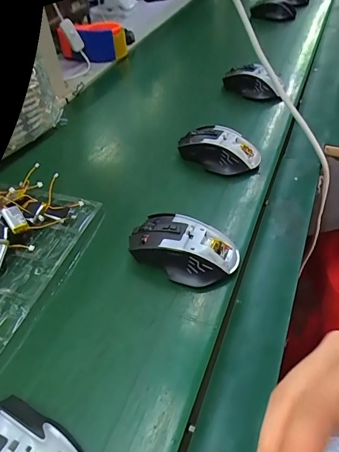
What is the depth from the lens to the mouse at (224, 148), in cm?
50.0
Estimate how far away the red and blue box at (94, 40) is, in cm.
75.9
